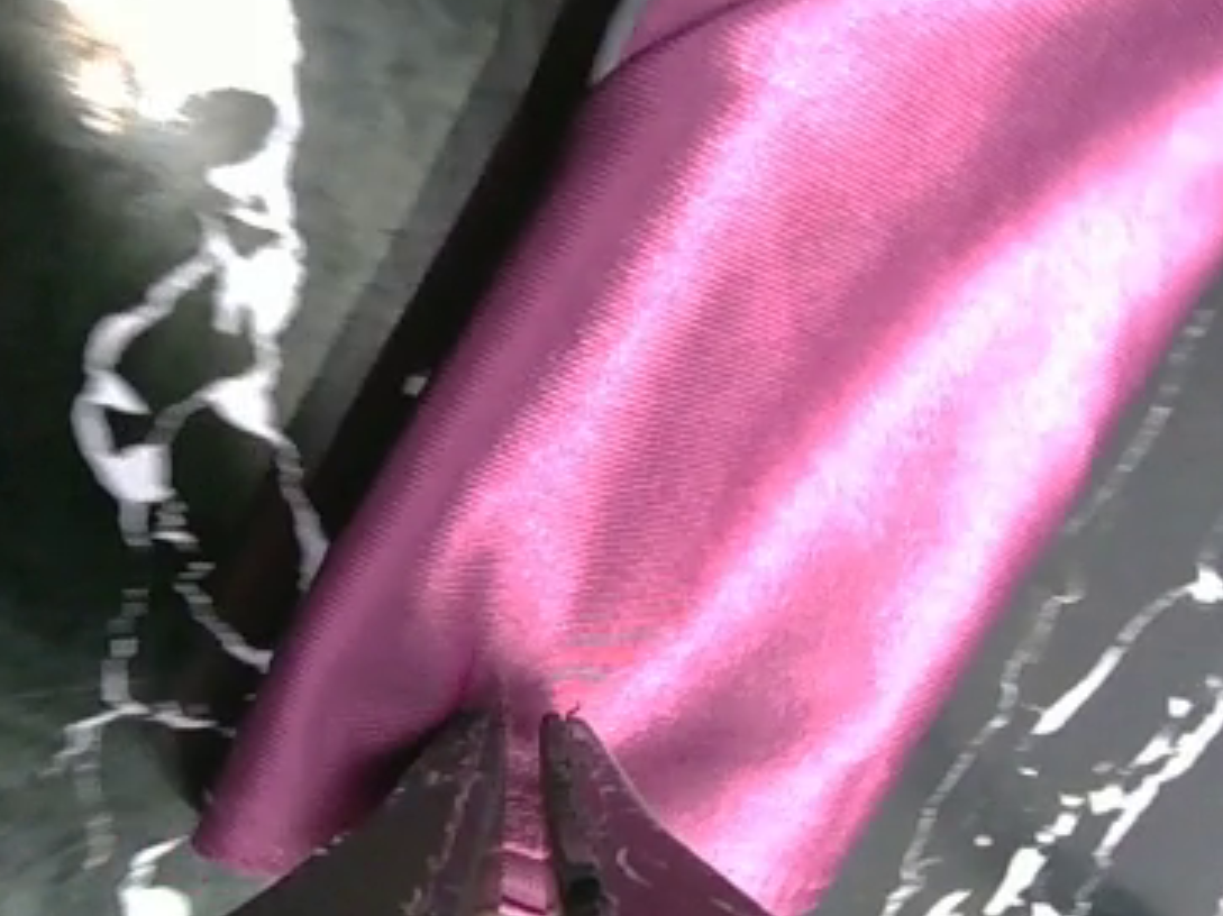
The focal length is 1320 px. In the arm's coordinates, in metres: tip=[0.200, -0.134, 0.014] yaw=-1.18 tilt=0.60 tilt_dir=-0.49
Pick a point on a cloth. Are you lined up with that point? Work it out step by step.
Cloth: at (1002, 25)
Where the gripper would land if lowered vertically: (513, 748)
Error right in the picture ≈ 0.051 m
Error up in the picture ≈ 0.075 m
Picture right, in the arm's axes = (cos(yaw), sin(yaw)) = (cos(-1.18), sin(-1.18)) = (0.381, -0.925)
Picture up, in the arm's axes = (-sin(yaw), cos(yaw)) = (0.925, 0.381)
Move = error right × picture right + error up × picture up = 0.051 × (0.381, -0.925) + 0.075 × (0.925, 0.381) = (0.089, -0.019) m
Goal = tip + move = (0.200, -0.134) + (0.089, -0.019) = (0.289, -0.153) m
Distance to move = √(0.089² + (-0.019)²) = 0.091 m
Lined up (within 0.02 m)? 0.091 ≥ 0.02, so no
